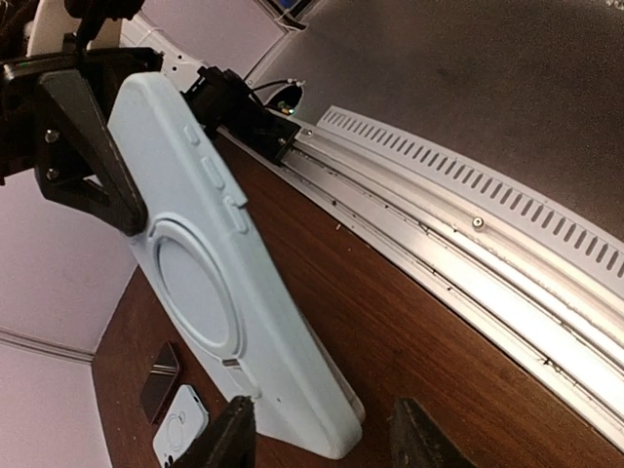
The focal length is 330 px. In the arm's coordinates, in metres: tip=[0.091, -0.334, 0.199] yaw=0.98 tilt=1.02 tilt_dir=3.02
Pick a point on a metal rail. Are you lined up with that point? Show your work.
Metal rail: pixel (458, 250)
Going straight down, the gripper lands at: (324, 414)
Error right in the image: about 0.010 m
Error up in the image: about 0.121 m
Image right, in the arm's axes = (cos(yaw), sin(yaw)) = (cos(0.98), sin(0.98)) = (0.557, 0.830)
Image up, in the arm's axes = (-sin(yaw), cos(yaw)) = (-0.830, 0.557)
Move = error right * image right + error up * image up = 0.010 * (0.557, 0.830) + 0.121 * (-0.830, 0.557) = (-0.095, 0.076) m
Goal = tip + move = (0.091, -0.334) + (-0.095, 0.076) = (-0.004, -0.258) m
Distance to move = sqrt((-0.095)^2 + 0.076^2) = 0.122 m
Lined up (within 0.02 m)? 0.122 >= 0.02, so no
